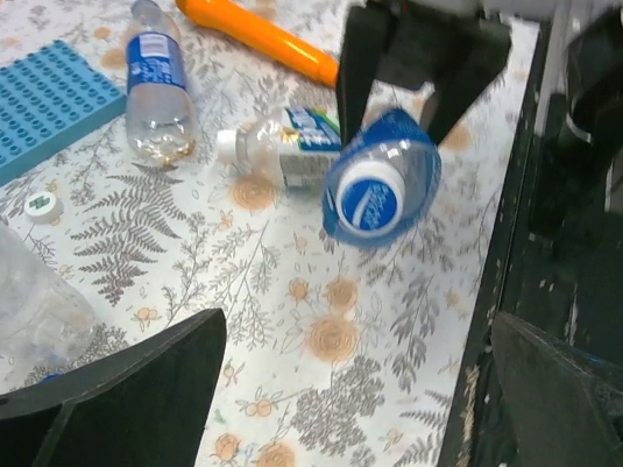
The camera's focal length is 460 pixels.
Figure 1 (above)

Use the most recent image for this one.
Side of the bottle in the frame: left.
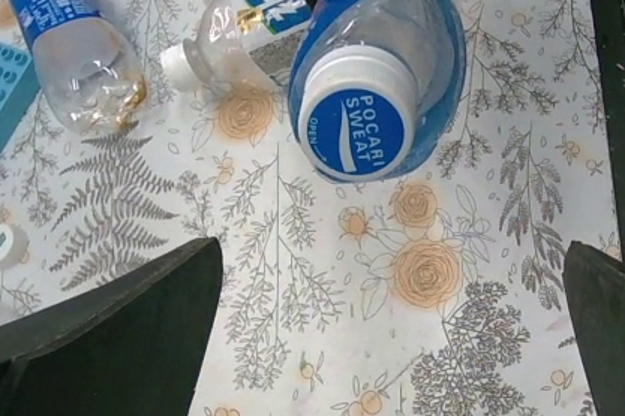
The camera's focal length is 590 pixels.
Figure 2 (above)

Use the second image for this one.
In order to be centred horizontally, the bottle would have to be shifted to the right.
